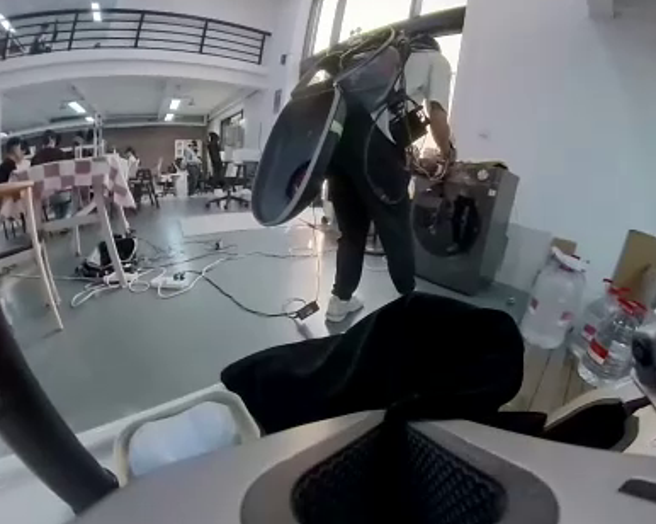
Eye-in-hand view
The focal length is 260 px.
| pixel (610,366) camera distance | 0.775 metres |
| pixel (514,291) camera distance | 1.649 metres |
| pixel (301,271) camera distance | 1.817 metres |
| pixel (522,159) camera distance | 1.645 metres |
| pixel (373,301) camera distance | 1.446 metres |
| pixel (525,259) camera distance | 1.623 metres |
